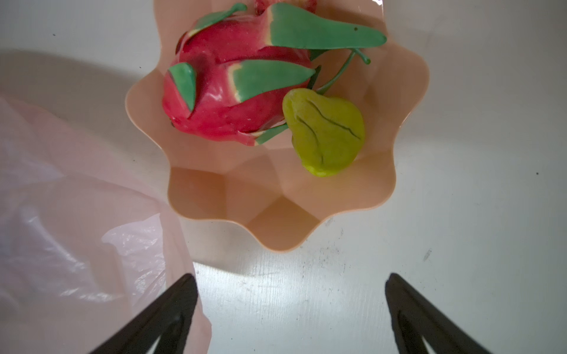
Would a person carrying the fat dragon fruit at [226, 101] over to the little green pear have to move it toward the right or the left side of the photo? -> right
Relative to the photo, should the peach-coloured plate at [276, 214] be pushed down or up so it arrives at the fat dragon fruit at [226, 101]? -> up
If someone slid the little green pear over to the peach-coloured plate at [276, 214], would it travel up or down in the frame? -> down
Should the robot move its gripper left or right to get away from the peach-coloured plate at [276, 214]? -> right
